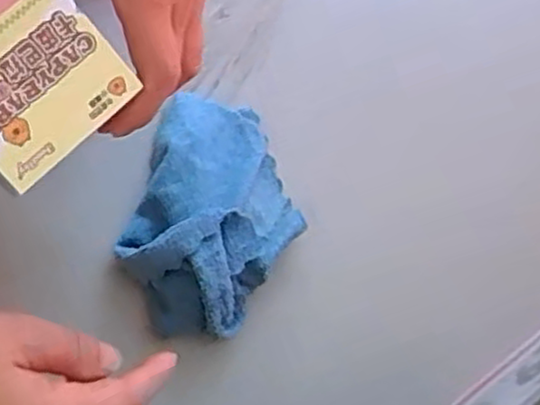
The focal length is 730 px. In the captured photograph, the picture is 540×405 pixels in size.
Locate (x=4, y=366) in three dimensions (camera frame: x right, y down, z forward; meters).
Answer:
(-0.101, 0.063, 0.266)

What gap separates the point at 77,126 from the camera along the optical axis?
0.290 m

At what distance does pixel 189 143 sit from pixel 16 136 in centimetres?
16.7

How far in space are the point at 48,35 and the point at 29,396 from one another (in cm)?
14.2

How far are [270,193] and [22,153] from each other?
0.202m

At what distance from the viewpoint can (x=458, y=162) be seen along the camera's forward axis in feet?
3.465

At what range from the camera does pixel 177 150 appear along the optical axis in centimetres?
43.3

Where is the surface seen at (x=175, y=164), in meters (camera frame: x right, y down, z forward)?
(-0.057, -0.023, 0.429)

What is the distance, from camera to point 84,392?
11.03 inches

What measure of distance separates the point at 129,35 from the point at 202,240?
0.137 metres

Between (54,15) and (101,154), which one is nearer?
(54,15)

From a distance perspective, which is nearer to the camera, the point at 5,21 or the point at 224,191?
the point at 5,21

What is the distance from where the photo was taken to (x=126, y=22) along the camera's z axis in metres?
0.297

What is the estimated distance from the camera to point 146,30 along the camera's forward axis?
0.296 m

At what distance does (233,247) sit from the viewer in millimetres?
410

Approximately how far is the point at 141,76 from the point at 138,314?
0.598 feet

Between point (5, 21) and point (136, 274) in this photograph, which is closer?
point (5, 21)

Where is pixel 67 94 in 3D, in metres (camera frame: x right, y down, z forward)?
(-0.082, -0.044, 0.287)

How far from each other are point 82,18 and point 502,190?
0.899m

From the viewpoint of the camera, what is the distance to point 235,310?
412 mm

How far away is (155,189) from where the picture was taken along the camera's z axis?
0.428 meters
